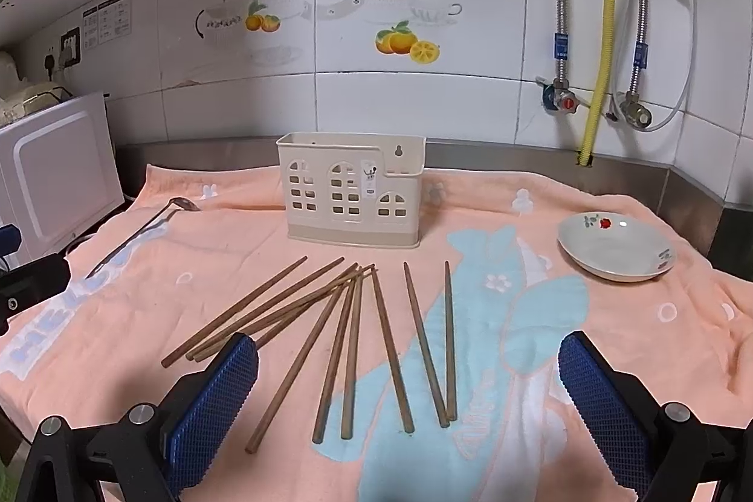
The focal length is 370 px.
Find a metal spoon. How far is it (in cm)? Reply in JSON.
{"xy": [141, 232], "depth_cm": 49.2}
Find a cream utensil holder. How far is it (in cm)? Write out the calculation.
Pixel: (353, 191)
Edges: (282, 184), (420, 193)
Apparent size = √((420 - 282)² + (193 - 184)²) = 138 px
Physical size ≈ 18.9 cm
Depth = focal length · physical size / apparent size = 370 · 18.9 / 138 = 50.7 cm
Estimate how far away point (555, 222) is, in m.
0.56
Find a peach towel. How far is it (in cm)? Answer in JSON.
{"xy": [618, 341], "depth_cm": 33.8}
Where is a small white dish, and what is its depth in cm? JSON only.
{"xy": [616, 247], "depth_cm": 49.9}
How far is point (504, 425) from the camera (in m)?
0.27
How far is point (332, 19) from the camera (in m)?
0.51
